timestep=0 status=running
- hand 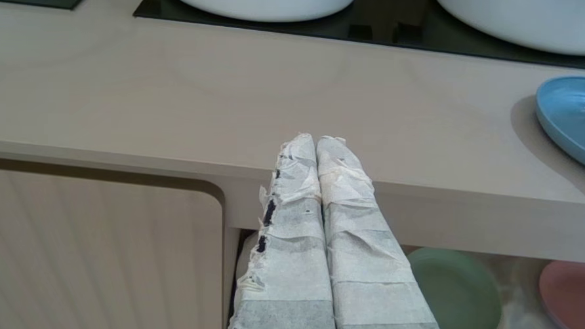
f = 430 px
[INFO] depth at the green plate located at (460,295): 31.5 inches
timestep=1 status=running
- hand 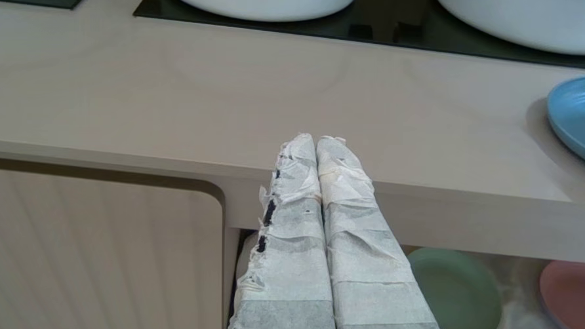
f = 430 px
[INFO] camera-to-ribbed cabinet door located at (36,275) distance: 20.3 inches
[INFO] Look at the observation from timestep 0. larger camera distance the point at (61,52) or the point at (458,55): The point at (458,55)
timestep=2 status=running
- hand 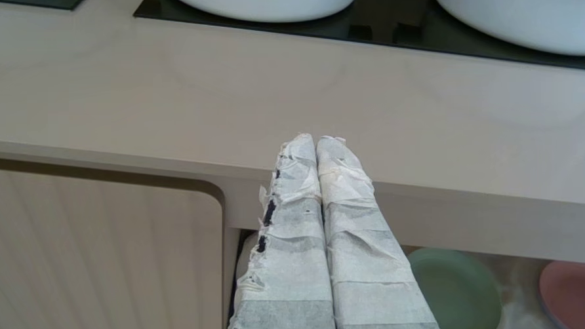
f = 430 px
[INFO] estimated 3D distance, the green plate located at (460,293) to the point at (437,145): 18.6 inches
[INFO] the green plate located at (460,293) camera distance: 31.6 inches
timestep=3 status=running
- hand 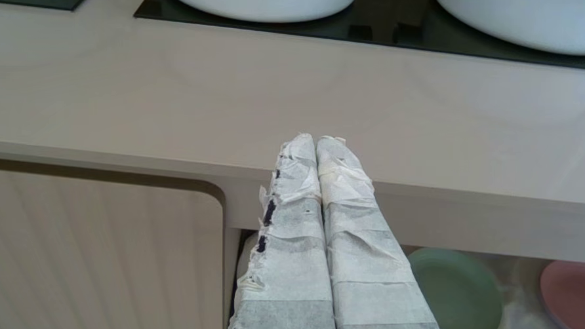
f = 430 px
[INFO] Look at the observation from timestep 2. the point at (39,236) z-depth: 18.2 inches
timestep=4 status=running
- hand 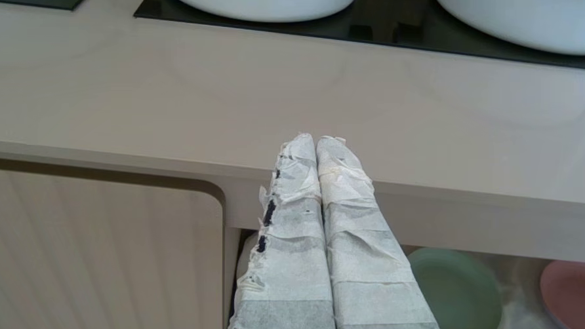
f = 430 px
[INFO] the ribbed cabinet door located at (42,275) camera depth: 20.3 inches
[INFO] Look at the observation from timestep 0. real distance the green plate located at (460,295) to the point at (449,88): 17.6 inches
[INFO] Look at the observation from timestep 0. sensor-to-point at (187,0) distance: 23.7 inches
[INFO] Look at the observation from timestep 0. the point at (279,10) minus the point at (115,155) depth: 7.7 inches
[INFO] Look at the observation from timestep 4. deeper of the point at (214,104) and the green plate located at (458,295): The green plate located at (458,295)
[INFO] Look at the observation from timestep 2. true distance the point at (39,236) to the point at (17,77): 6.9 inches
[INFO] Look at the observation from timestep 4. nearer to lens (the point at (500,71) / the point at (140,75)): The point at (140,75)
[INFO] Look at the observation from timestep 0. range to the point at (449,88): 20.9 inches
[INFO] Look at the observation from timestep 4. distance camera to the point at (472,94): 20.7 inches
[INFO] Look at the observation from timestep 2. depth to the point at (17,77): 17.9 inches
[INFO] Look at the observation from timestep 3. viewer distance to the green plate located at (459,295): 31.4 inches
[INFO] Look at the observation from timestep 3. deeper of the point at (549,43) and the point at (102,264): The point at (549,43)
